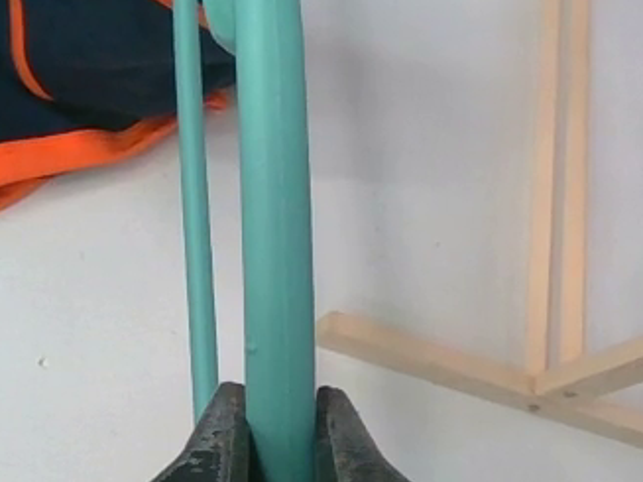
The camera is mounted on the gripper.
Estimate the camera's range to the spot at pixel <152, 217>. Report lengths in centimetres. A rough figure will do. Spell it out.
Answer:
forty-three centimetres
Estimate the camera's range to the spot at pixel <581, 77>. Report lengths in centimetres. A rough figure will do. Spell it out.
Answer:
fifty-nine centimetres
Estimate the camera's range to the spot at pixel <16, 160>. Report lengths in centimetres. A rough figure will do. Spell it out.
Answer:
thirty-nine centimetres
Estimate the camera's range to the spot at pixel <166, 412>. Report lengths in centimetres. A rough figure will do. Spell it out.
Answer:
forty centimetres
